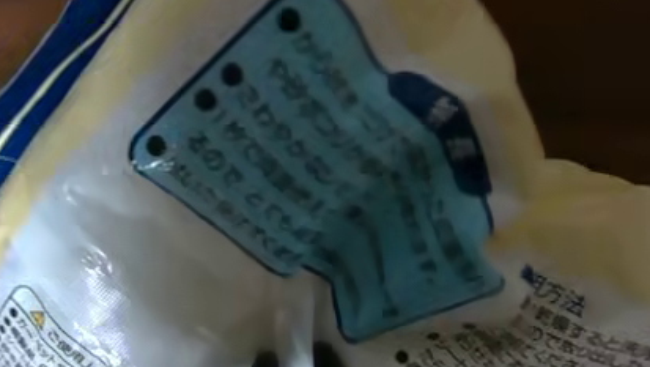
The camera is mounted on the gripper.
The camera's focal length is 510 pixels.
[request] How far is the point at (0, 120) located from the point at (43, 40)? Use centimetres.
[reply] 1.8 centimetres
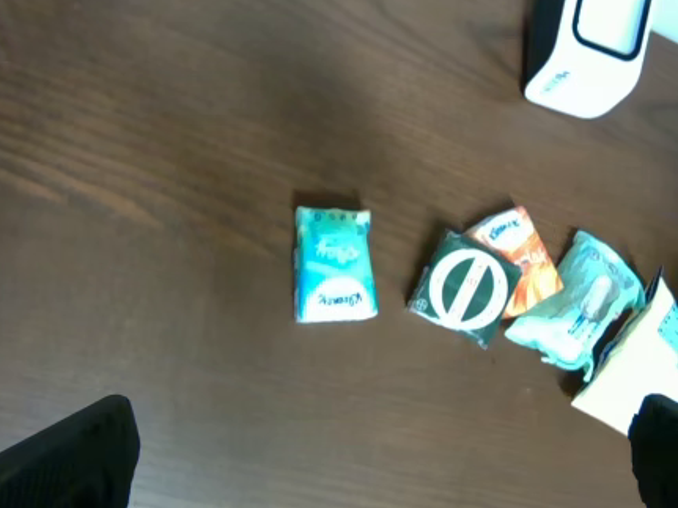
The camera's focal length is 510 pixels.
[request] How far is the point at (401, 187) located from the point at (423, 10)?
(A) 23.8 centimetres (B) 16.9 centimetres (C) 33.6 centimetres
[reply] B
